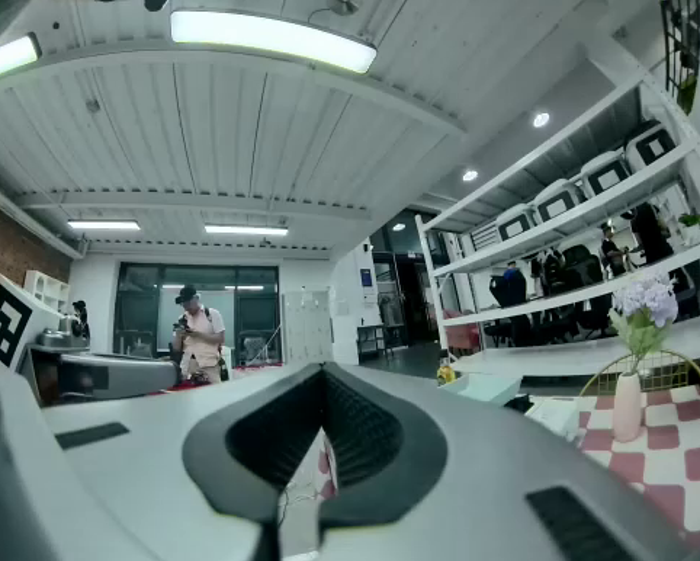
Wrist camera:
Of the point at (x=182, y=214) and the pan near (x=493, y=390), the more remote from the camera is the point at (x=182, y=214).
Going straight from the point at (x=160, y=99) to the pan near (x=493, y=390) covers two hundred seventy-four centimetres.
Checking the point at (x=333, y=95) against the point at (x=519, y=237), the farther from the camera turns out to be the point at (x=333, y=95).
The 3D distance between the point at (x=182, y=214) and the point at (x=291, y=223) comes to one hundred eighty-nine centimetres.
Looking through the camera, the point at (x=443, y=154) is about two hundred twenty-eight centimetres away.
The distance from the camera to the point at (x=389, y=192) is three hundred twenty centimetres.
